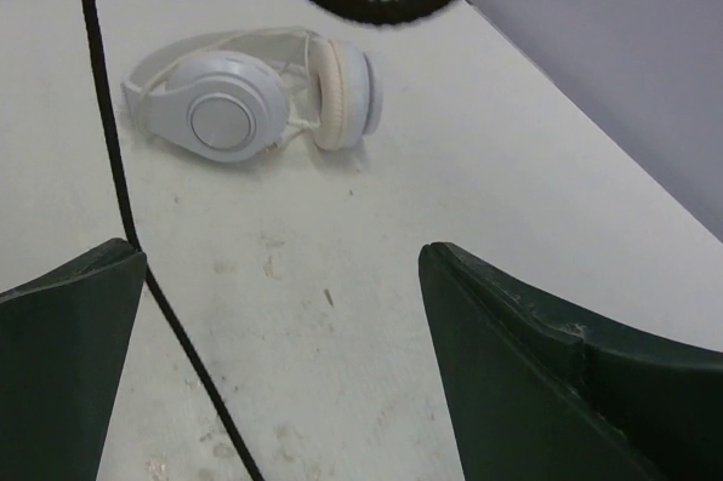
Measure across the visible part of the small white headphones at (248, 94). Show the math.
True size ~ 18.5 cm
Opposite edges: (129, 108), (377, 79)
Apparent size = sqrt((377 - 129)**2 + (108 - 79)**2) = 250 px
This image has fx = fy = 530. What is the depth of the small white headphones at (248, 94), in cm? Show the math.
Distance from the camera = focal length * true size / apparent size = 530 * 18.5 / 250 = 39.2 cm
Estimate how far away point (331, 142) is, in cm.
40.0
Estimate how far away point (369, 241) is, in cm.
37.2
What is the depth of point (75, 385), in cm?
10.5
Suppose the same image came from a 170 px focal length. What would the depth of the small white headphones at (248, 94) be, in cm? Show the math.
Distance from the camera = focal length * true size / apparent size = 170 * 18.5 / 250 = 12.6 cm
